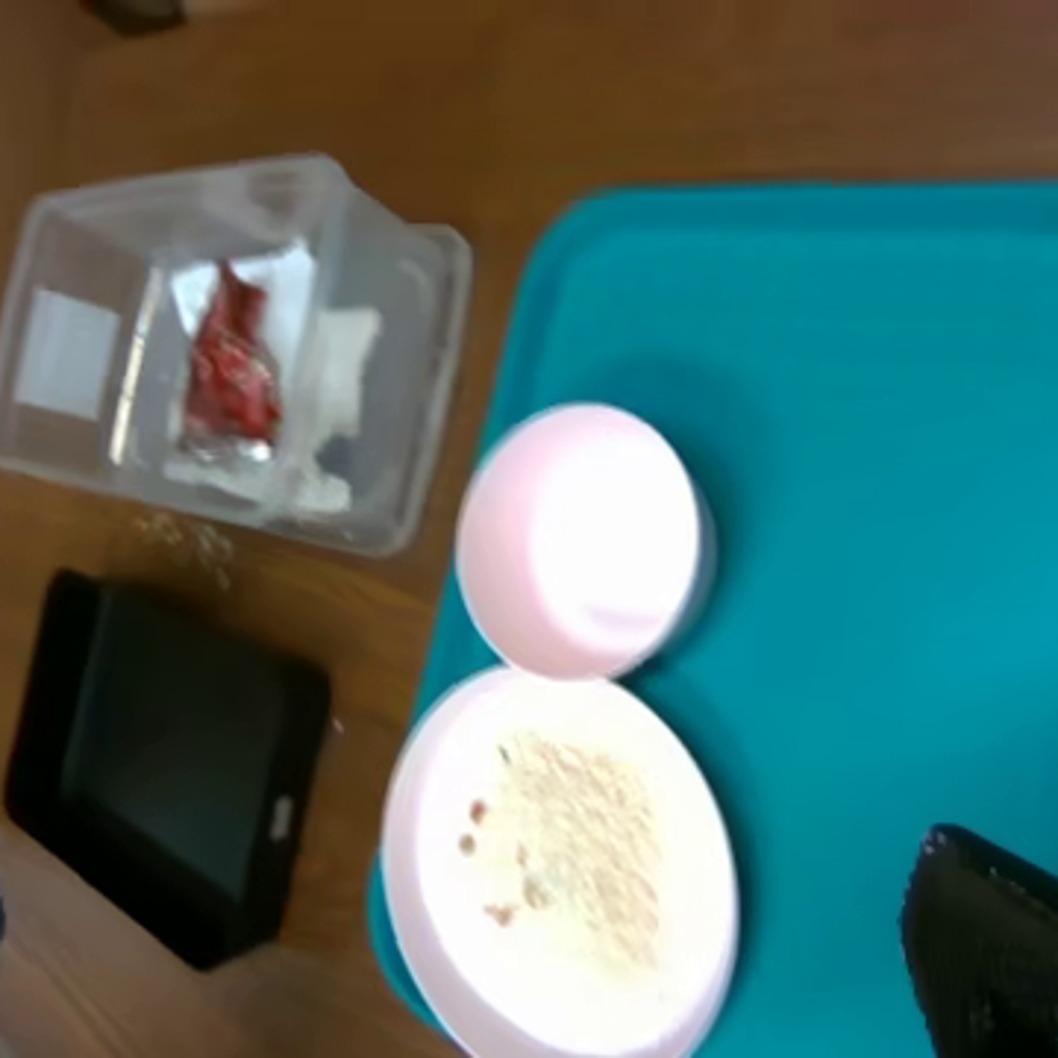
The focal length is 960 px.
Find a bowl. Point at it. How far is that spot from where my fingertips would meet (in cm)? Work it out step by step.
Where the fingertips would meet: at (445, 875), depth ≈ 9.5 cm
Bowl: at (583, 527), depth ≈ 44.2 cm
Ahead = object depth - fingertip depth = 44.2 - 9.5 = 34.7 cm
Right of the fingertips ≈ 6.3 cm
Down from the fingertips ≈ -3.4 cm
Straight-line distance = sqrt(ahead^2 + right^2 + down^2) = sqrt(34.7^2 + 6.3^2 + (-3.4)^2) = 35.4 cm
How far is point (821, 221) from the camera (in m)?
0.403
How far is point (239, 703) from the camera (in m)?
0.599
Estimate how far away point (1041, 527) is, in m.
0.340
